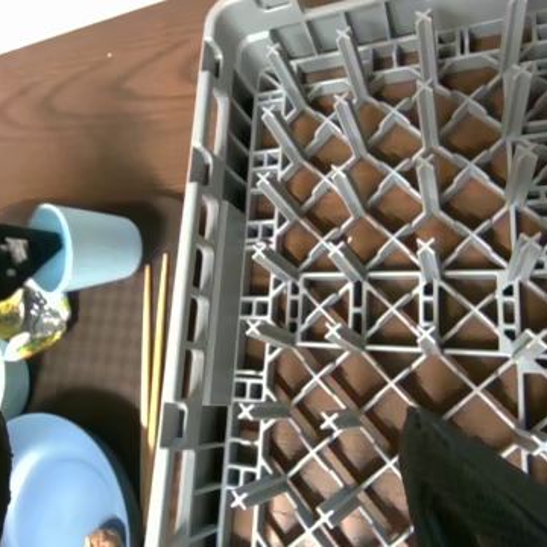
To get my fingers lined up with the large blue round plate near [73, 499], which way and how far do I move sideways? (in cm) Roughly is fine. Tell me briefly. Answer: From here, 13 cm left.
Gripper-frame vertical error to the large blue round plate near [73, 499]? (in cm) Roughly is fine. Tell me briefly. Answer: The gripper should go 31 cm down.
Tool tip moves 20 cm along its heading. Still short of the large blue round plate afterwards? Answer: Yep
